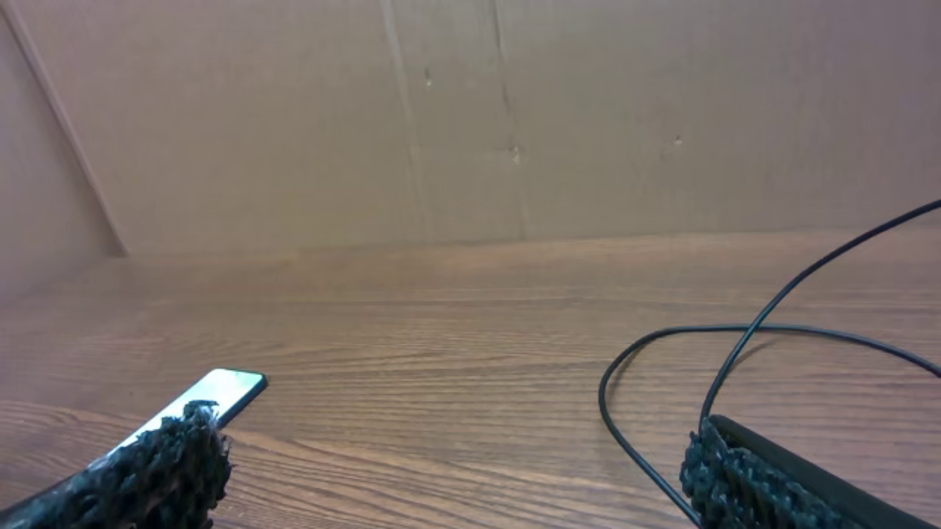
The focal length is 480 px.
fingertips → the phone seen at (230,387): 0.427 m
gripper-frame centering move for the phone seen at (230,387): 0.226 m to the left, 0.223 m down
